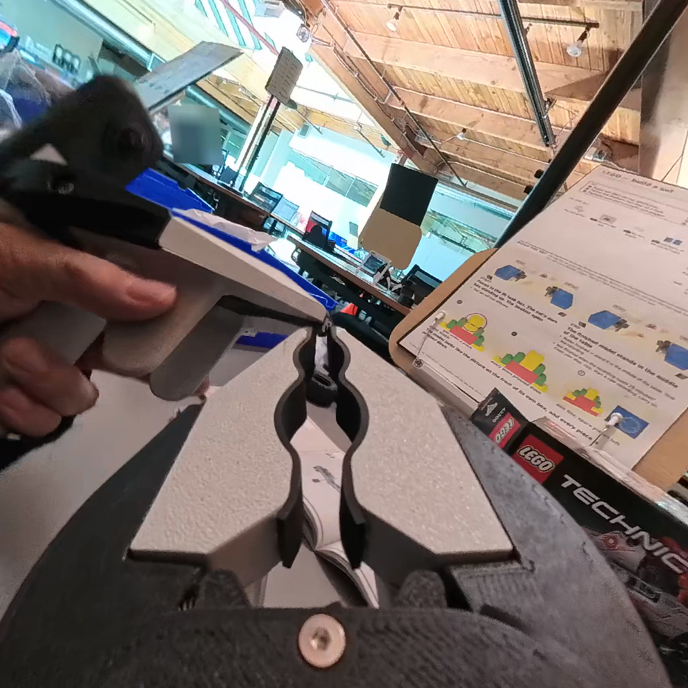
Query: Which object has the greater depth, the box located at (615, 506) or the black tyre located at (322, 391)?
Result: the black tyre
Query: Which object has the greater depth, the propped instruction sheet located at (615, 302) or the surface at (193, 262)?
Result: the propped instruction sheet located at (615, 302)
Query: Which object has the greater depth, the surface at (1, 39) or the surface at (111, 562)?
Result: the surface at (1, 39)
